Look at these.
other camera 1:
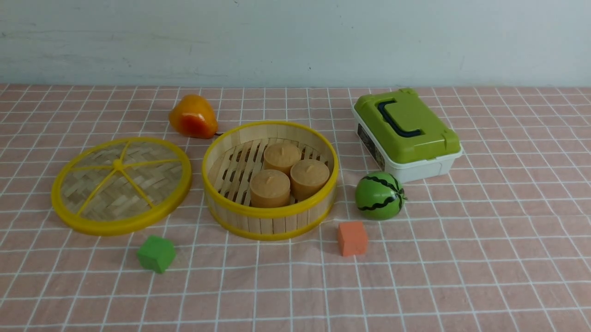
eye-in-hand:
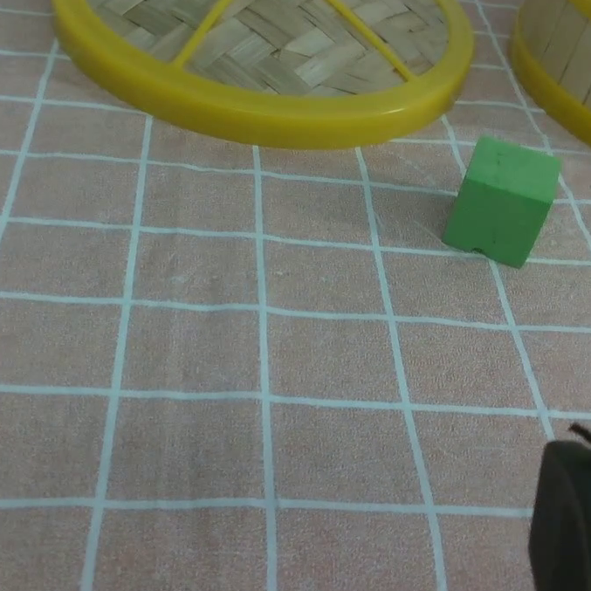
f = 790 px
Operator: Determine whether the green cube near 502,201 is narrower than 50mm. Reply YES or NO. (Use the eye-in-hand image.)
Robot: YES
